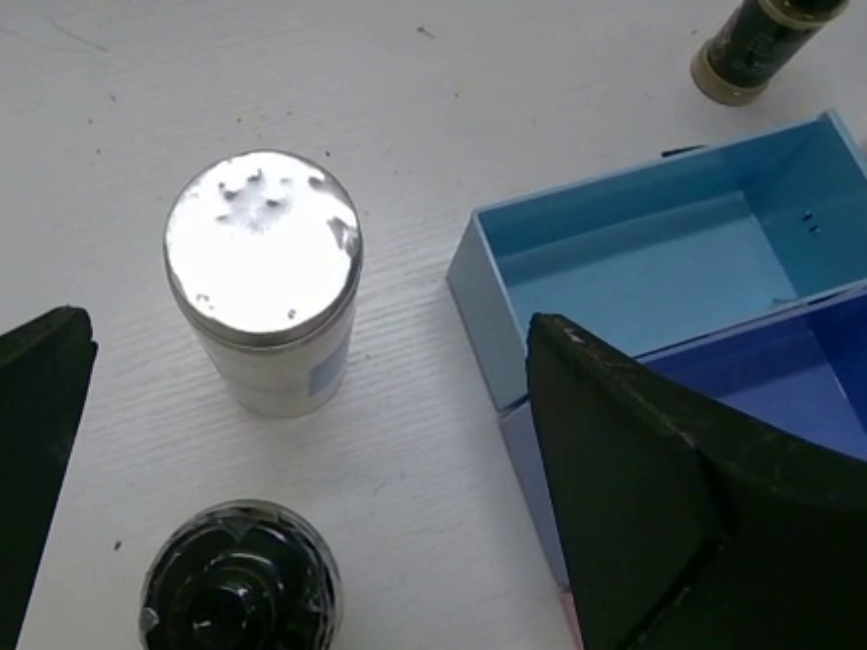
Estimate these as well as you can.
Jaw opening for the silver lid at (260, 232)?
0.06 m
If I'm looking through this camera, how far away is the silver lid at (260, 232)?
0.23 m
